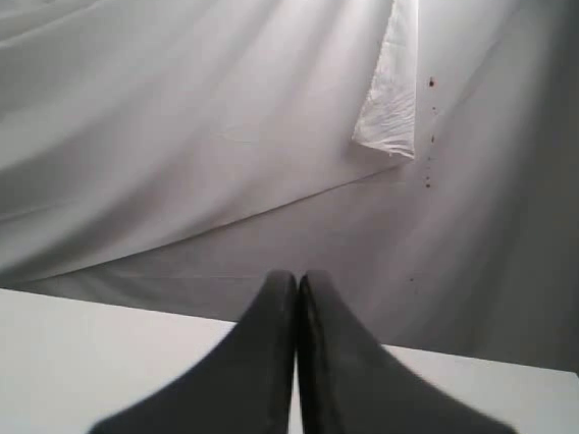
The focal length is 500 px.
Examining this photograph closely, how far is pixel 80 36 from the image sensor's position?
126.9 cm

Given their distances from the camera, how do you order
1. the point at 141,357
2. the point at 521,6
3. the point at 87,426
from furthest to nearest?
the point at 521,6 > the point at 141,357 > the point at 87,426

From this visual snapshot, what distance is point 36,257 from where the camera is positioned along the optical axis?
57.33 inches

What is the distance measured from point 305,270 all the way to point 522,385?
726mm

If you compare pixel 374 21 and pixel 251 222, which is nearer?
pixel 374 21

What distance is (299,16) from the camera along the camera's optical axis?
119.5 centimetres

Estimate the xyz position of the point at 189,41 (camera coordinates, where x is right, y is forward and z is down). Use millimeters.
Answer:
(-250, 1234, -437)

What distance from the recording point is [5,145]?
1.39m

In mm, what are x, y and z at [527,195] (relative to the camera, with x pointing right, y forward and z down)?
(575, 1219, -54)

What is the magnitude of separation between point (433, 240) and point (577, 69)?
51.2cm

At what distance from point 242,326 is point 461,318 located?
4.378ft

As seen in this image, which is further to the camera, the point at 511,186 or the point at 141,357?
the point at 511,186

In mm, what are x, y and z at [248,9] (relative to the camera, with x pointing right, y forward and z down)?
(-100, 1200, -503)

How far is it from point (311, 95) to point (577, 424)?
87.6 cm

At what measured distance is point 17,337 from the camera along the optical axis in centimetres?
74.7

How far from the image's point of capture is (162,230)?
1392 millimetres

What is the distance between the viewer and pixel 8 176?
1.41 metres

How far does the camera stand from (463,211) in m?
1.25

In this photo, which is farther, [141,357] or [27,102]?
[27,102]

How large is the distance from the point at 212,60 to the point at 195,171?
29.0 centimetres

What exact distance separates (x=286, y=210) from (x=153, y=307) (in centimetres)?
49.7

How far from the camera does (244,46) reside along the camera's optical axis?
122.9 centimetres

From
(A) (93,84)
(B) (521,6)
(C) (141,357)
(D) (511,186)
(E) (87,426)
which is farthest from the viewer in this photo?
(A) (93,84)
